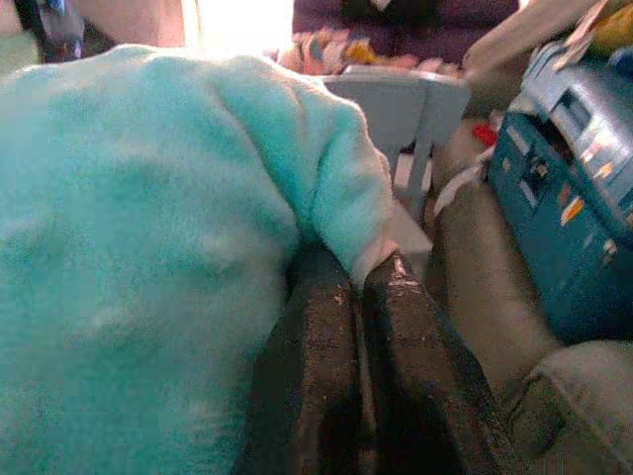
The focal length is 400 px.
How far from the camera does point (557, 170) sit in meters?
0.65

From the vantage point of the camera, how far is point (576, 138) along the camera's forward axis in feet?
2.03

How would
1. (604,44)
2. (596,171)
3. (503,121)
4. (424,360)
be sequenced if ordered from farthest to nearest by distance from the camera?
(503,121) > (604,44) > (596,171) > (424,360)

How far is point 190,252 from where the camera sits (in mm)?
71

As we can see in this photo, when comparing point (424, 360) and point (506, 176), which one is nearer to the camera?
point (424, 360)

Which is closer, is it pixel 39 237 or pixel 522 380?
pixel 39 237

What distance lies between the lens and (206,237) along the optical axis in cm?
7.3

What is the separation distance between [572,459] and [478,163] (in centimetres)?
78.9

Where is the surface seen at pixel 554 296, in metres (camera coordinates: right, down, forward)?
(0.335, 0.085, 0.569)

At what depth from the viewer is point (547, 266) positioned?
23.98 inches

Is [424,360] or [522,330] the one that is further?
[522,330]

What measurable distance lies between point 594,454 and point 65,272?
0.49 meters

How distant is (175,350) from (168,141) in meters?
0.04

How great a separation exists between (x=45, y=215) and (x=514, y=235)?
0.84m

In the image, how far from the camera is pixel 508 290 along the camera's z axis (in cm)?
69.1

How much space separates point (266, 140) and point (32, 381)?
6.1cm

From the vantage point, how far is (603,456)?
0.38 meters

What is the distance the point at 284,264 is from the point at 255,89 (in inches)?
1.56

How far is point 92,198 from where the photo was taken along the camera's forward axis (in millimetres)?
71

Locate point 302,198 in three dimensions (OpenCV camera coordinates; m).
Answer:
(-0.003, -0.008, 0.090)

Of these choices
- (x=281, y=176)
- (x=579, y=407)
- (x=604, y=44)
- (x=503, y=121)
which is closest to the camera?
(x=281, y=176)

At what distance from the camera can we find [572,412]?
0.42m

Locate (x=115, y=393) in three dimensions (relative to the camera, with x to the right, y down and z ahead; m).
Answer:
(-0.032, 0.025, 0.065)
